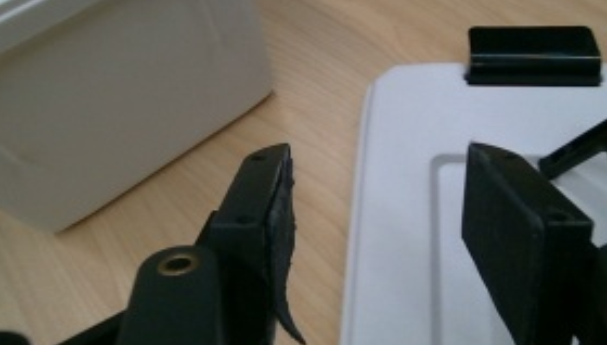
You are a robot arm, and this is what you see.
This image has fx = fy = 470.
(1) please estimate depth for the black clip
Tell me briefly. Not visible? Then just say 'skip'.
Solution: The distance from the camera to the black clip is 0.231 m.
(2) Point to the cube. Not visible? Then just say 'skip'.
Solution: skip
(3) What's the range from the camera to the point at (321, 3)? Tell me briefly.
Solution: In camera coordinates, the point at (321, 3) has a depth of 0.331 m.
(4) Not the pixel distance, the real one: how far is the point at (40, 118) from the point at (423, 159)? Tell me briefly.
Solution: distance from the point at (40, 118) to the point at (423, 159) is roughly 0.171 m
